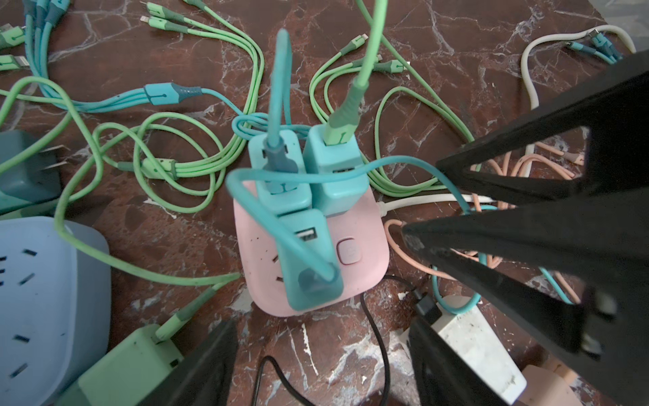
To pan the camera from the green adapter located at [129, 369] toward the pink socket located at [365, 239], which way should it turn, left or right?
Answer:
right
To decrease the gap between the pink socket located at [365, 239] and the green adapter located at [129, 369] by moving only the pink socket located at [365, 239], do I sweep it left or right in the image?
Answer:
left
Suppose the picture is drawn on a screen starting at its top row. Which shows up first, the green adapter located at [129, 369] or the pink socket located at [365, 239]?
Answer:
the pink socket
